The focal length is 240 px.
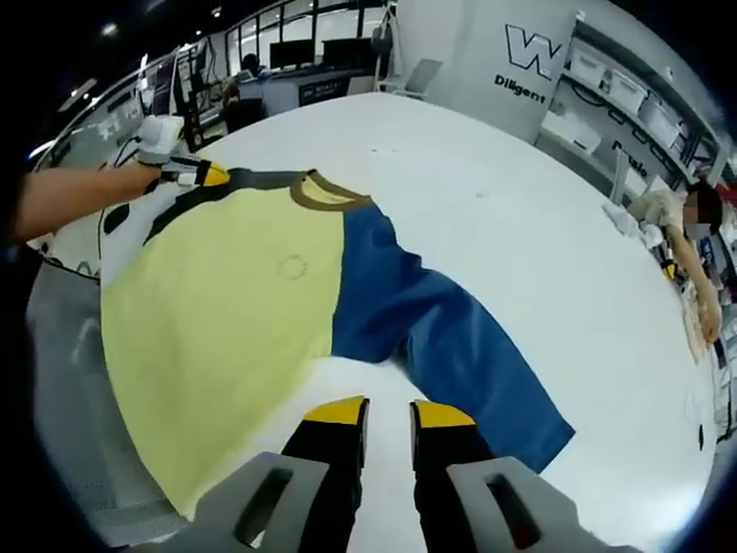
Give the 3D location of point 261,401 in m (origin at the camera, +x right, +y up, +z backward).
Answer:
(-0.104, -0.098, -0.177)

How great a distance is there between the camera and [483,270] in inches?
11.03

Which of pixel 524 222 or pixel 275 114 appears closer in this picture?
pixel 524 222

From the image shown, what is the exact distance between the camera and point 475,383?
0.201 metres

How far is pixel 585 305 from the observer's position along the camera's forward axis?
0.869 feet

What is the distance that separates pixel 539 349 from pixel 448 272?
141 millimetres

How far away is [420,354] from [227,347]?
0.184 m

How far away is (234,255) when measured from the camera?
0.258 meters

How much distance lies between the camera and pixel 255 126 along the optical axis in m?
0.542

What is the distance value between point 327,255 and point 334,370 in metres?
0.127

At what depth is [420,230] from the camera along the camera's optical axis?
1.009ft

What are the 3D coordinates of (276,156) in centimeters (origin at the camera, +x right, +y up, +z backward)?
(-21.4, 27.1, -41.2)

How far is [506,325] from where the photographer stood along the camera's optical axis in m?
0.240

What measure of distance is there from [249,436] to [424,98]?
2.245 meters

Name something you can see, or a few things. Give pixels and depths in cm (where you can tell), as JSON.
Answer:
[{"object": "blue sleeve", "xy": [460, 357], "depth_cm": 21.3}, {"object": "yellow hem", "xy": [151, 454]}, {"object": "brown collar", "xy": [328, 194], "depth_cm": 32.6}]

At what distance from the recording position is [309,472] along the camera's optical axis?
0.052m

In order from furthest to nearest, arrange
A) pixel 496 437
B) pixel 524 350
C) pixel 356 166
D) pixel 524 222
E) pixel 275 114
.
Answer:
pixel 275 114
pixel 356 166
pixel 524 222
pixel 524 350
pixel 496 437

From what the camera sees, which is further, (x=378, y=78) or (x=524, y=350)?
(x=378, y=78)
